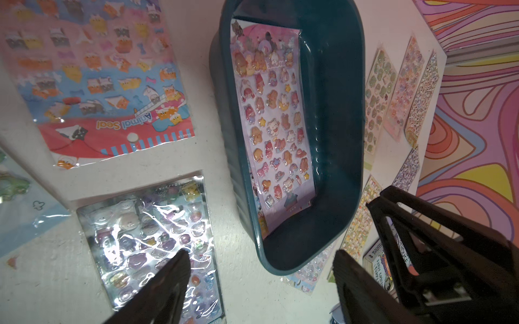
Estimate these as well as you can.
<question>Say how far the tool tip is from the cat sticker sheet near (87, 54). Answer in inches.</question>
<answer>approx. 6.8 in</answer>
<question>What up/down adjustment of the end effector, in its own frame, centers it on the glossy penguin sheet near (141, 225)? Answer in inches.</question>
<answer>down: 1.3 in</answer>
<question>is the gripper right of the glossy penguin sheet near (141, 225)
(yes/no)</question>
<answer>yes</answer>
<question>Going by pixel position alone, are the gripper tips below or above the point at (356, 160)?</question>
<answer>below</answer>
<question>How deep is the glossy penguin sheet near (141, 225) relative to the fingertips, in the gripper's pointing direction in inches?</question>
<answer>approx. 2.2 in</answer>
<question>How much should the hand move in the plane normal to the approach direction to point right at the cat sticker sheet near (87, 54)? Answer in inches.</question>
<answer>left: 4.7 in and up: 3.6 in</answer>
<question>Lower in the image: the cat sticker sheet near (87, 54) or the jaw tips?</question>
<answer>the jaw tips</answer>
